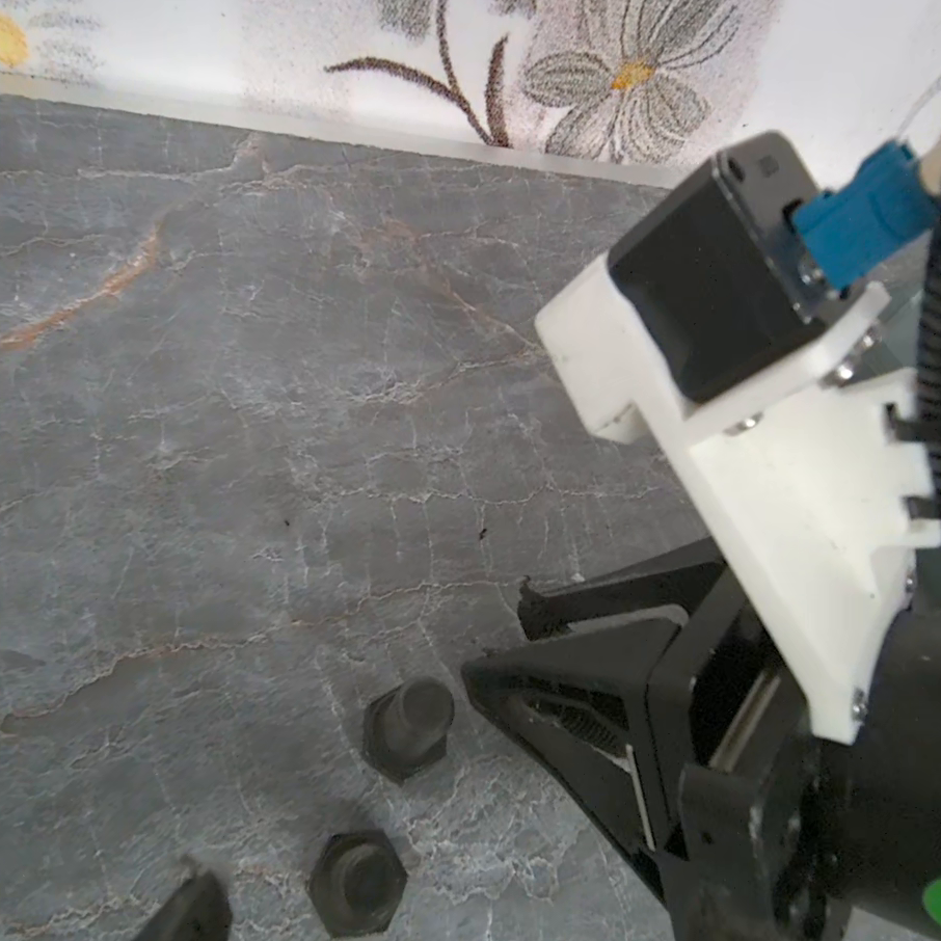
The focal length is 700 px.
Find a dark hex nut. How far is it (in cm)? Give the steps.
Location: (402, 748)
Opposite edges: (363, 755), (454, 702)
Apparent span = √((454 − 363)² + (755 − 702)²) = 105 px
Actual span ≈ 3.1 cm
Distance from the camera = focal length × actual span / apparent span = 700 × 3.1 / 105 = 20.7 cm
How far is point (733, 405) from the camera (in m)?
0.111
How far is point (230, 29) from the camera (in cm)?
31.2
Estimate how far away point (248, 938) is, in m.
0.181
